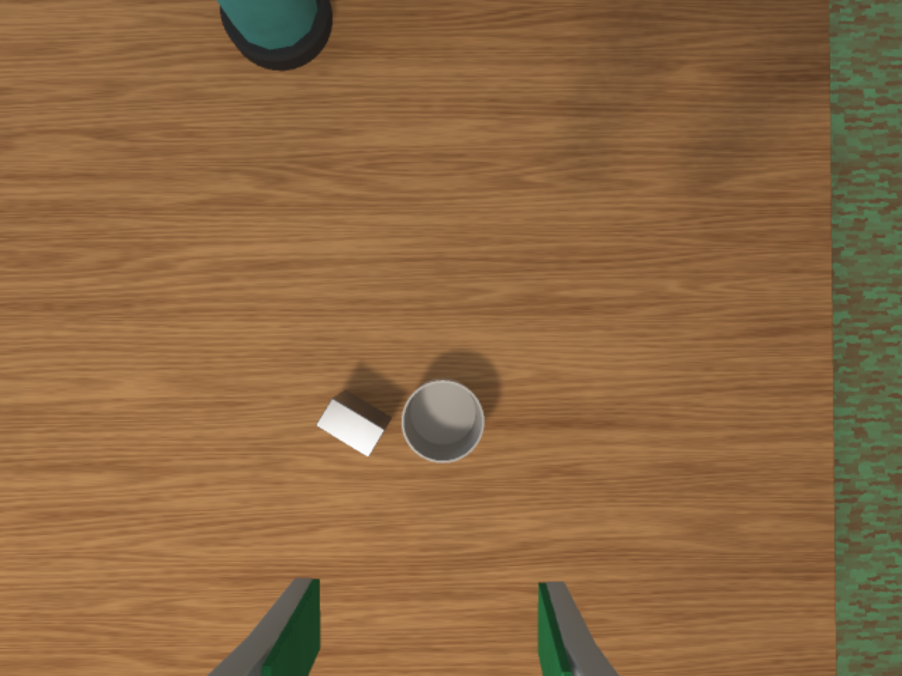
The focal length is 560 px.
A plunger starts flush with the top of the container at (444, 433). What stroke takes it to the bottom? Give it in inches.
2 inches
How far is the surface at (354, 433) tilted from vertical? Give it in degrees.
90 degrees
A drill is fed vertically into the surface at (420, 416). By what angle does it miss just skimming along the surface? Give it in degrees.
89 degrees
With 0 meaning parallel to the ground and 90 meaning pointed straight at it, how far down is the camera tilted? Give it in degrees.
89 degrees
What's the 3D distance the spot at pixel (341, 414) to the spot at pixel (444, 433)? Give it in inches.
4 inches
